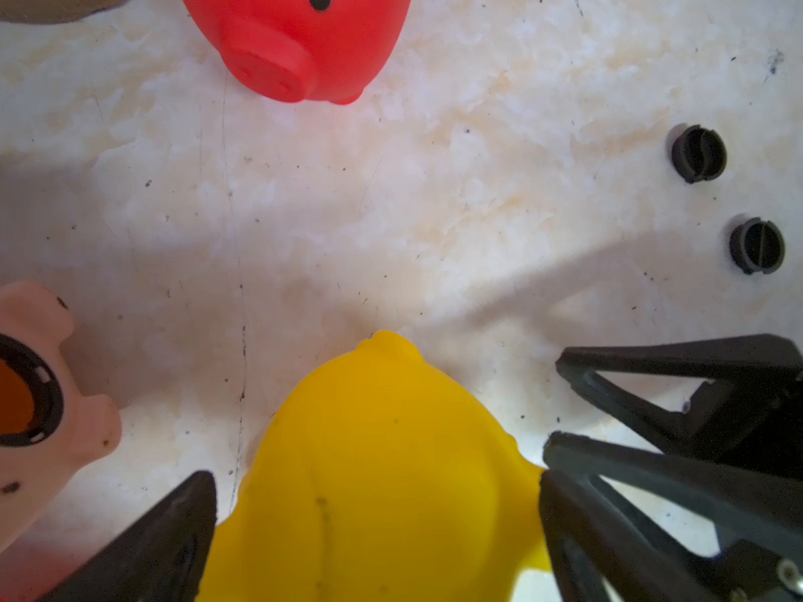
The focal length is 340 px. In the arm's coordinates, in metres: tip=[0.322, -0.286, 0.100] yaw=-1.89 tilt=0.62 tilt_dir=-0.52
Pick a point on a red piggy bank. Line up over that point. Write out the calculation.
Red piggy bank: at (301, 48)
Where the gripper would land: (351, 420)
Offset right in the image: about -0.026 m
Offset up in the image: about 0.145 m
Image right, in the arm's axes = (cos(yaw), sin(yaw)) = (cos(-1.89), sin(-1.89)) = (-0.314, -0.949)
Image up, in the arm's axes = (-sin(yaw), cos(yaw)) = (0.949, -0.314)
Move = offset right * image right + offset up * image up = -0.026 * (-0.314, -0.949) + 0.145 * (0.949, -0.314) = (0.146, -0.021) m
Target = tip + move = (0.322, -0.286) + (0.146, -0.021) = (0.468, -0.307) m
Length of the move = sqrt(0.146^2 + (-0.021)^2) = 0.148 m
Already lined up (within 0.02 m)? 0.148 >= 0.02, so no
